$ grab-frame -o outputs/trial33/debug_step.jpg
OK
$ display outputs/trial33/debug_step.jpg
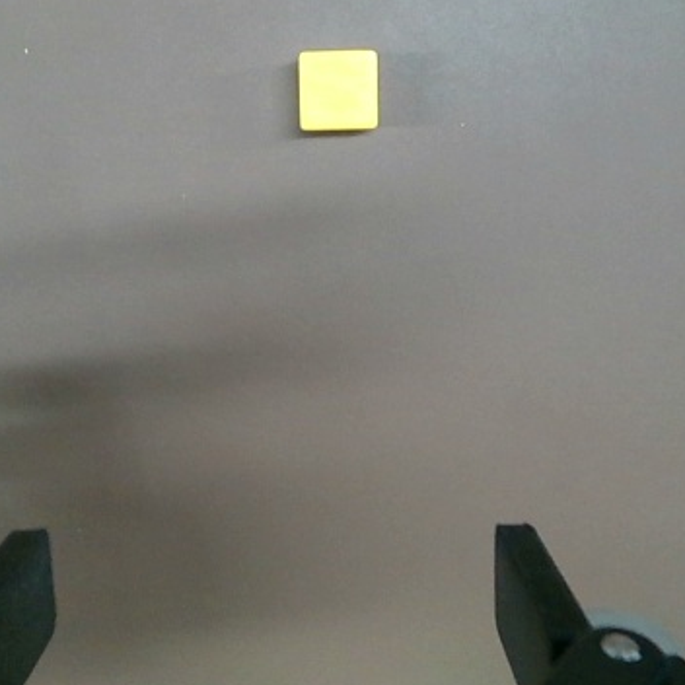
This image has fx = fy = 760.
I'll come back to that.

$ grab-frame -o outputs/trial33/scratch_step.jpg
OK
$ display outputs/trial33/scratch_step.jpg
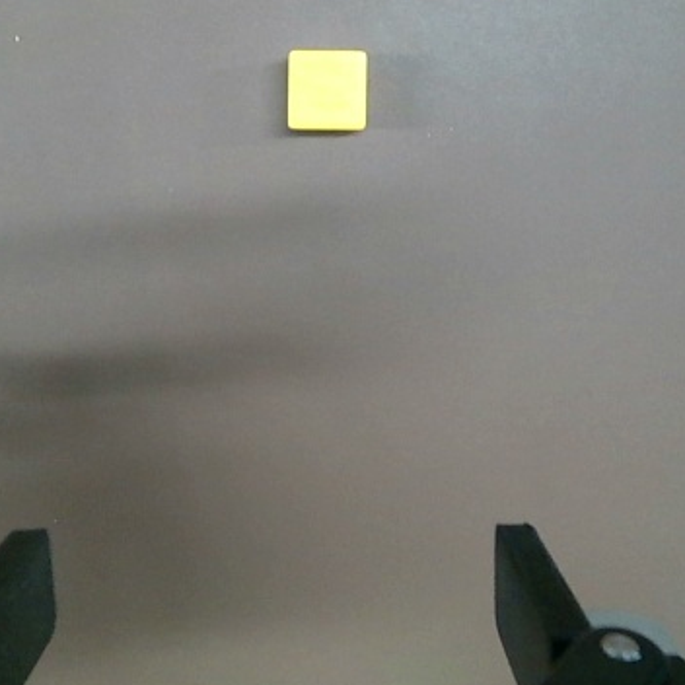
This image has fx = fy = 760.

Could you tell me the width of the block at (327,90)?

2.0 in

